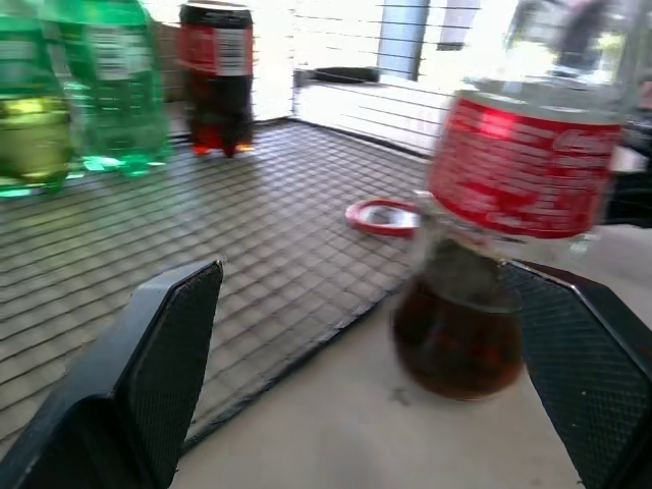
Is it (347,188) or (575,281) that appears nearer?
(575,281)

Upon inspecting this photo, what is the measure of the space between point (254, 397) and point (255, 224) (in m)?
0.124

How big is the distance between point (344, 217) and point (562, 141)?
0.161m

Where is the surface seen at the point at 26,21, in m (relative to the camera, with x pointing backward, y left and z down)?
(-0.207, 0.155, -0.116)

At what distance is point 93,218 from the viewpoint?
9.09 inches

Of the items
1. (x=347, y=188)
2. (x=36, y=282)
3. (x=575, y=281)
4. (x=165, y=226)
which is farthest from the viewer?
(x=347, y=188)

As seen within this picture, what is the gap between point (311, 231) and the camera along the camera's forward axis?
0.240 meters

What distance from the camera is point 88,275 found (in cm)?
18.7

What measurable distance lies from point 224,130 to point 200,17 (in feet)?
0.269

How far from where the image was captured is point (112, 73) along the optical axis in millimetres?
250

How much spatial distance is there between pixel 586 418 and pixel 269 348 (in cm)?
11.4

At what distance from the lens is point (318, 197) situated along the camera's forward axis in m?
0.283

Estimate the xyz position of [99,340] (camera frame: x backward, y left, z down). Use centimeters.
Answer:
(-6.4, 3.6, 1.5)

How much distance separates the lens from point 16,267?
0.615ft

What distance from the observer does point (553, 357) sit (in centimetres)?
7.6

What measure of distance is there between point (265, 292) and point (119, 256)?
0.079 m

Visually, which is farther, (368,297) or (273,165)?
(273,165)

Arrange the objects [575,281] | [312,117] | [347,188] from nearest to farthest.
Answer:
[575,281] < [347,188] < [312,117]

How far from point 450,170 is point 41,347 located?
0.532 feet

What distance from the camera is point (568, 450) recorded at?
72 millimetres

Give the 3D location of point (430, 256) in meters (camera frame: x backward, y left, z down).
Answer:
(-0.149, -0.039, 0.004)

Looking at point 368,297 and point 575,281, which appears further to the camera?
point 368,297

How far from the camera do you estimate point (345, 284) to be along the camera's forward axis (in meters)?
0.199
